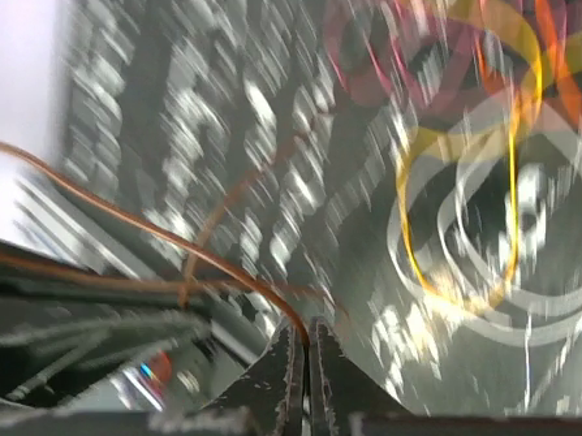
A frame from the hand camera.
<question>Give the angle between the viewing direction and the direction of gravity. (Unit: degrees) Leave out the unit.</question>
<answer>41</answer>
